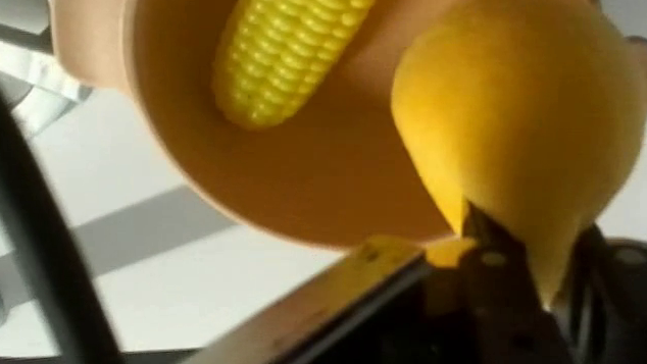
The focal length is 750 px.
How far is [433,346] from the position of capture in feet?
0.400

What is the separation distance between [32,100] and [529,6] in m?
0.189

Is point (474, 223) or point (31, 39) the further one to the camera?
point (31, 39)

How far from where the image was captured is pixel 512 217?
13.6 cm

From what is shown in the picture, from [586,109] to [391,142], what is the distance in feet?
0.365

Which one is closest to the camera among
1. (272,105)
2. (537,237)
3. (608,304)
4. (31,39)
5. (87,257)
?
(608,304)

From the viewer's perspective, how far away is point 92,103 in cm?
28.6

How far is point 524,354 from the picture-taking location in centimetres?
9.4

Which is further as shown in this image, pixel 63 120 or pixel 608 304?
pixel 63 120

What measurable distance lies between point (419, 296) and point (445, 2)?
0.429 ft

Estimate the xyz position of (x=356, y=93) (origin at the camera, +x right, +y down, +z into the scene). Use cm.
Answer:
(1.1, -2.9, 24.6)

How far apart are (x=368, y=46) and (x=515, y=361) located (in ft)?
0.526

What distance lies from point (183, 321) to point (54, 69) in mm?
138

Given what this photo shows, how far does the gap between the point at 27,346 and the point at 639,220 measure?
275 mm

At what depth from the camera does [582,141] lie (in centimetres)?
13.6

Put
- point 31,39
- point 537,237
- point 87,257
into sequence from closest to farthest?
point 537,237 < point 31,39 < point 87,257

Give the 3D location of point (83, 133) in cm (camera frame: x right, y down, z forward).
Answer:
(-9.0, -1.9, 29.3)

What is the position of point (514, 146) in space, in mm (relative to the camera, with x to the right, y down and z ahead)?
(36, -7, 137)

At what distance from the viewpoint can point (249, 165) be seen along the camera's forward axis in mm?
228

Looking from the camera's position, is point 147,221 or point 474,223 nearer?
point 474,223

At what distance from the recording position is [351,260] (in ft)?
0.416

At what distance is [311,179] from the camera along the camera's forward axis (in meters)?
0.235

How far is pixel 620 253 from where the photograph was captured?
0.126m
